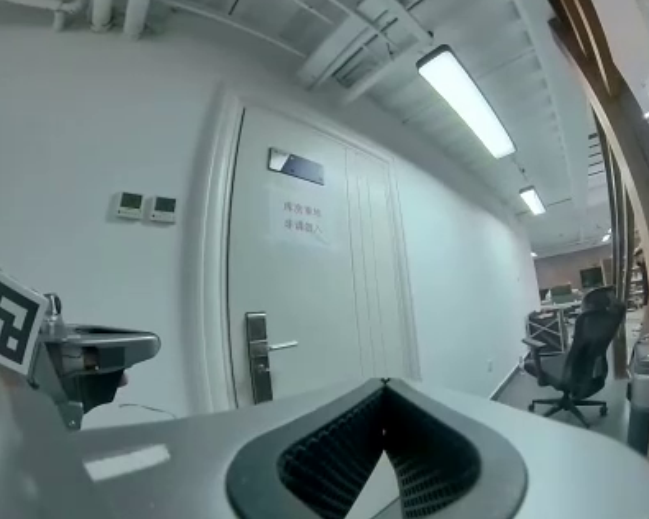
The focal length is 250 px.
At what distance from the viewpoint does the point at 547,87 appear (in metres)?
1.066

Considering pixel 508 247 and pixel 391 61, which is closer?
pixel 391 61

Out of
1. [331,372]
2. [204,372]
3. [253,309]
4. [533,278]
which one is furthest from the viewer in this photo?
[533,278]

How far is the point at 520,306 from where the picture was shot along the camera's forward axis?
262.7 centimetres

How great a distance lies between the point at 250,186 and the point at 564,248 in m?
4.970

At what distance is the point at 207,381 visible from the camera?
0.726 metres

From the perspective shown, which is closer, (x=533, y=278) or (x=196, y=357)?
(x=196, y=357)

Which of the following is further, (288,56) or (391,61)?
(288,56)

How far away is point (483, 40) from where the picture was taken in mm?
939

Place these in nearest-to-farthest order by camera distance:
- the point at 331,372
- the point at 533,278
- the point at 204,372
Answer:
1. the point at 204,372
2. the point at 331,372
3. the point at 533,278

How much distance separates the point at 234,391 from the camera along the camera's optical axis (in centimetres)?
77.6

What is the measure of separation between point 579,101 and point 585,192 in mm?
1894

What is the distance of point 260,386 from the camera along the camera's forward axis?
817 mm

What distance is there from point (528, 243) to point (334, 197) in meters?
4.295

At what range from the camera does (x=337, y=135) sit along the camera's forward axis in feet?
4.156

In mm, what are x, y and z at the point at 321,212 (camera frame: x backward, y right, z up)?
(-1125, -18, 210)

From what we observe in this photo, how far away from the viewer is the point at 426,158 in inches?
71.93

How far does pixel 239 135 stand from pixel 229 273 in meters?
0.553

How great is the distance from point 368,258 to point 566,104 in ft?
5.647

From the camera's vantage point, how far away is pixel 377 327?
1.164 m

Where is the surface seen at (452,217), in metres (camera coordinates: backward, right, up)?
(-1.867, 1.052, 0.362)

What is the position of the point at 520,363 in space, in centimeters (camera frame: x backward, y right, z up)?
(-223.9, 228.4, -129.4)

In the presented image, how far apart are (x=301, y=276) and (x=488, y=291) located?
1.968 metres
